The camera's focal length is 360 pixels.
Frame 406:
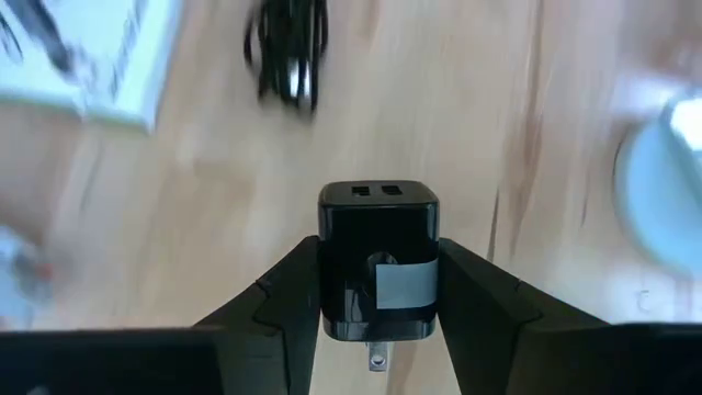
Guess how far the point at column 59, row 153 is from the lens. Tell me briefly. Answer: Maybe 171 millimeters.
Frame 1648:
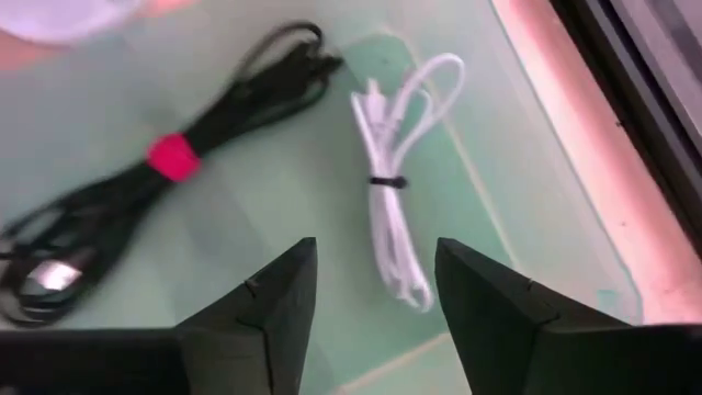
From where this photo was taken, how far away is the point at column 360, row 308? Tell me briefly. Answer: Roughly 191 millimeters from the viewpoint.
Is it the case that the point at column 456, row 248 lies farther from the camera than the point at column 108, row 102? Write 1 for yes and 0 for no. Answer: 0
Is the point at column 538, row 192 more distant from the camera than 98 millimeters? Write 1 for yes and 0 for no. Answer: 1
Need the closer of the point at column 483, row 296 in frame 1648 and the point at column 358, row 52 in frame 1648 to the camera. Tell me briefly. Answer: Closer: the point at column 483, row 296 in frame 1648
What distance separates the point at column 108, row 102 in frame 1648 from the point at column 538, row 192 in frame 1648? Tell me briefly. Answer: It's about 241 millimeters.
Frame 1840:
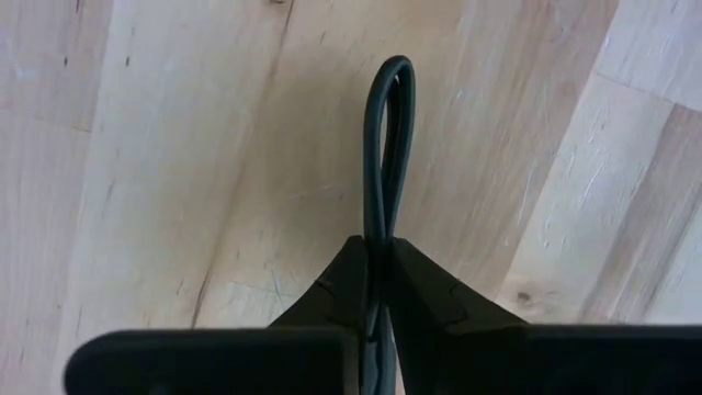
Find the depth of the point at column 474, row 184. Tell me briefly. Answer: The depth is 110 millimeters.
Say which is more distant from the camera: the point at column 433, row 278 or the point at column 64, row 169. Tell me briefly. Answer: My answer is the point at column 64, row 169.
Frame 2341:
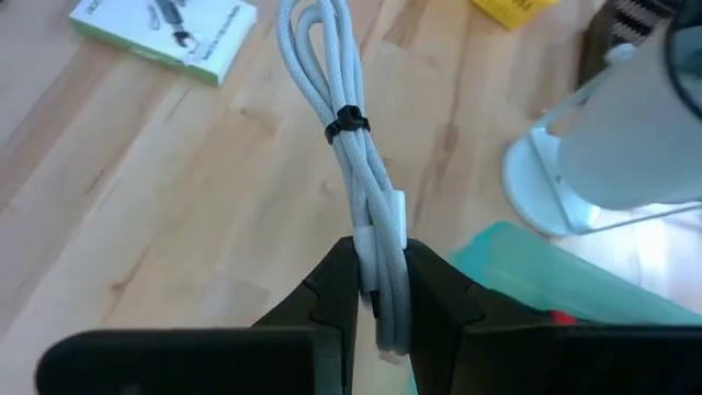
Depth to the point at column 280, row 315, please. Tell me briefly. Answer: It's roughly 62 millimeters from the lens.
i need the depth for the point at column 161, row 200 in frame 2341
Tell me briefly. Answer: That's 250 millimeters.
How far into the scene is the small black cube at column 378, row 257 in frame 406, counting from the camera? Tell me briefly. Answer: Around 92 millimeters.
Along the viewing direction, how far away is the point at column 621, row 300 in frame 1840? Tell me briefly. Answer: Its depth is about 123 millimeters.
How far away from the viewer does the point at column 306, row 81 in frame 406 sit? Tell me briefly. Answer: 182 millimeters or so.
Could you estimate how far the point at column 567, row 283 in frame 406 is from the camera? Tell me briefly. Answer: About 199 millimeters.
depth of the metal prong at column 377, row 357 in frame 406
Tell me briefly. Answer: It's about 105 millimeters away.
